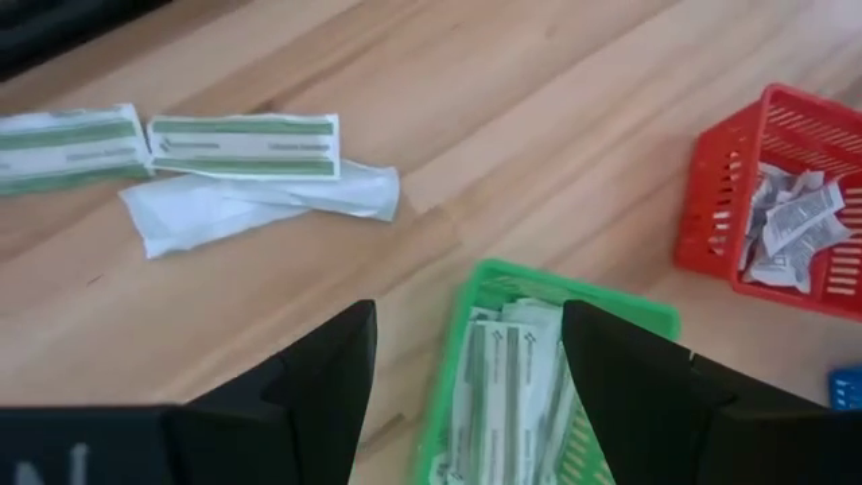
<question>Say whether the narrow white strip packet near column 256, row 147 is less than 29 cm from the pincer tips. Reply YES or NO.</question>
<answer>YES</answer>
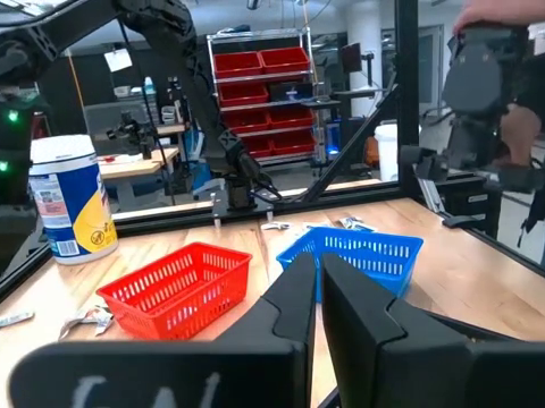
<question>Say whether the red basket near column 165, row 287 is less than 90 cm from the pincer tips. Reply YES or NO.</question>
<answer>YES</answer>
